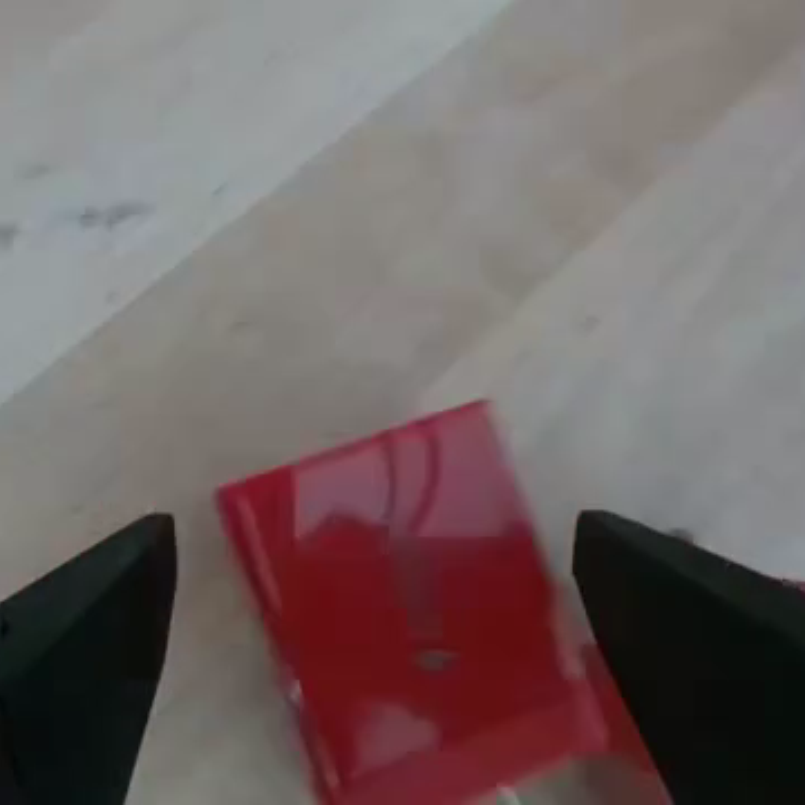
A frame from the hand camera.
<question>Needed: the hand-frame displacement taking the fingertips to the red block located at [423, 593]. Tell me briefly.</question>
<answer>0.7 cm right, 0.6 cm down and 0.6 cm back.</answer>
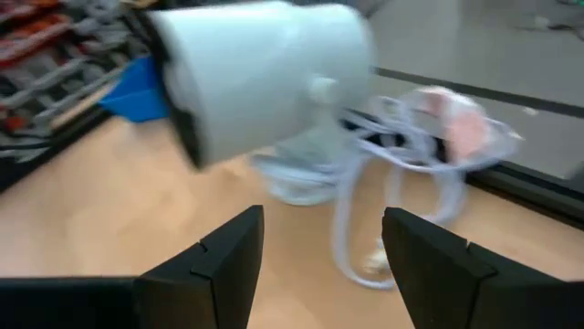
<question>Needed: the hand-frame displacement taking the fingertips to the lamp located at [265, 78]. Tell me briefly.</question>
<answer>2.8 cm left, 4.3 cm up and 9.0 cm forward.</answer>
